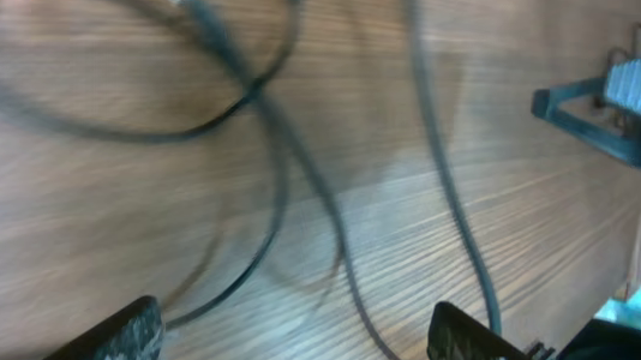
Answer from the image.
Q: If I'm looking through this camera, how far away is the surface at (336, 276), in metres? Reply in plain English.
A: The depth is 0.238 m.
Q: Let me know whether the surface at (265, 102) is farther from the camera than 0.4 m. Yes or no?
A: No.
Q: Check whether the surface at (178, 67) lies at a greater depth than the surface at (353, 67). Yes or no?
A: No.
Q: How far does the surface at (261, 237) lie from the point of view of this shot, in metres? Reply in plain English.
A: Estimated at 0.197 m.
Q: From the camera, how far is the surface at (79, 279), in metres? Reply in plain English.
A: Its depth is about 0.146 m.
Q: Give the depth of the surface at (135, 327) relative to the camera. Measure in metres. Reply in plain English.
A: 0.077 m or so.
